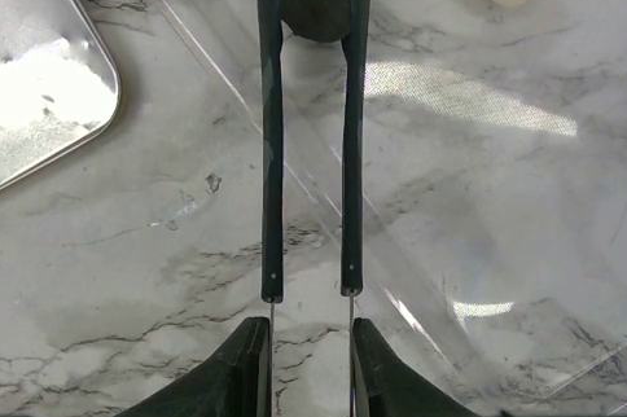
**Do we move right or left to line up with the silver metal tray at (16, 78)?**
left

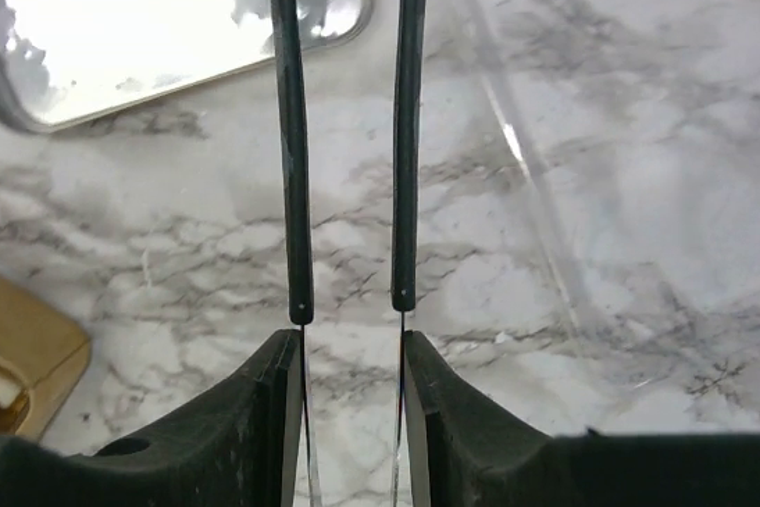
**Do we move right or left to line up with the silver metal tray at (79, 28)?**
left

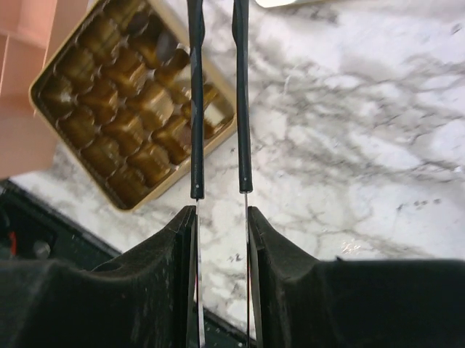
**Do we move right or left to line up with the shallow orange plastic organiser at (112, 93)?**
left

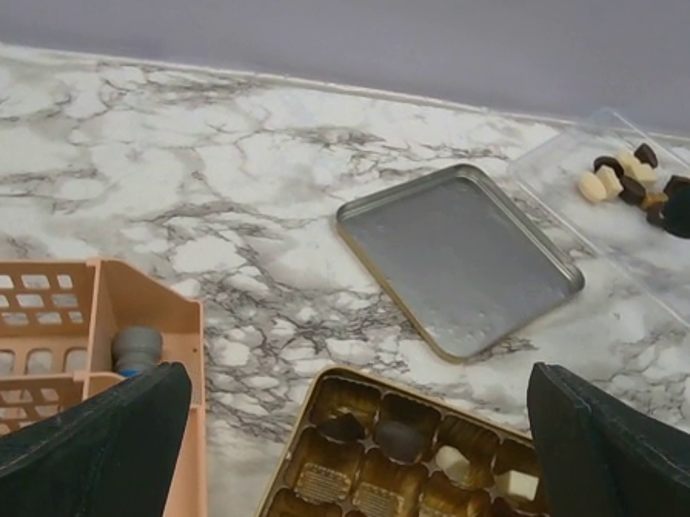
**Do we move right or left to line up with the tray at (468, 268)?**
right

